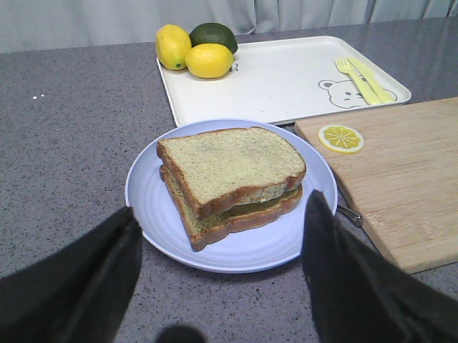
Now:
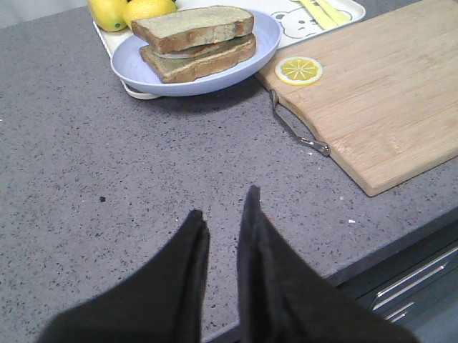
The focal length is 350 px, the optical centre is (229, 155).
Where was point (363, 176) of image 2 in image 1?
[393, 254]
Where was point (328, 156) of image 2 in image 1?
[360, 226]
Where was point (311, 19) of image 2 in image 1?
[357, 93]
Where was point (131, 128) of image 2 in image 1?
hidden
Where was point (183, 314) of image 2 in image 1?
on the gripper
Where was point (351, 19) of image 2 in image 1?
[396, 100]
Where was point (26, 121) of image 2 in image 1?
[79, 135]
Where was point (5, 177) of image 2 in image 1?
[51, 183]
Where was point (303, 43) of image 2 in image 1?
[347, 114]
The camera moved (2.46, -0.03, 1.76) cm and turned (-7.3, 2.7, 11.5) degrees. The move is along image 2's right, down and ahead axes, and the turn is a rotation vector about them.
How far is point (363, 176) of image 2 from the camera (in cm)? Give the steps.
Match in image 1: (393, 254)
Lens distortion: small
With the camera's turn undone = (393, 254) rotated by (7.3, -2.7, -11.5) degrees = (381, 175)
Parallax in x = 381 - 363 = 18 px
Pixels from centre = 381 - 229 = 152 px
Depth = (focal length · move right - pixels from centre · move ahead) / parallax = (350 · 2.46 - 152 · 1.76) / 18 = (861 - 267.52) / 18 = 593.48 / 18 = 33.0 cm
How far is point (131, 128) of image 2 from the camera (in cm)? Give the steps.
Match in image 1: hidden, so can't triangulate
Estimated depth ≈ 42.3 cm
